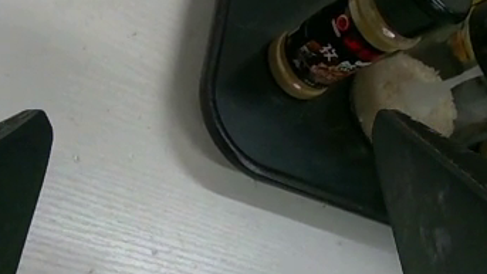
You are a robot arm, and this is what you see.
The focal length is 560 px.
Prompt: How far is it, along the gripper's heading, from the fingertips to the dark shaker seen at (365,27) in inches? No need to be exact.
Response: 4

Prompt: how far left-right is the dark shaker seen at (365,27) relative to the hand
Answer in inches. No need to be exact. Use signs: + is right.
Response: +3

